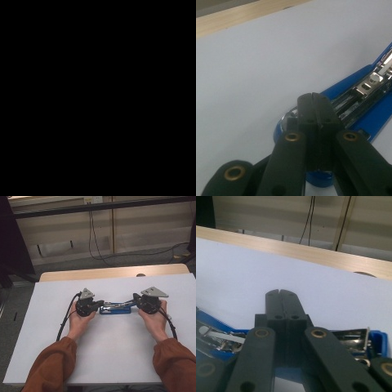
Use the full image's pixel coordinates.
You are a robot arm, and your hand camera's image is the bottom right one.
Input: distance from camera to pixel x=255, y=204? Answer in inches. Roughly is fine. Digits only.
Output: 51
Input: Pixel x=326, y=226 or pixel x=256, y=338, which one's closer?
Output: pixel x=256, y=338
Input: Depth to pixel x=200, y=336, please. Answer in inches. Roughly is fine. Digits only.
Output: 5
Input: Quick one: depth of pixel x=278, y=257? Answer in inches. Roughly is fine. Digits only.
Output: 12
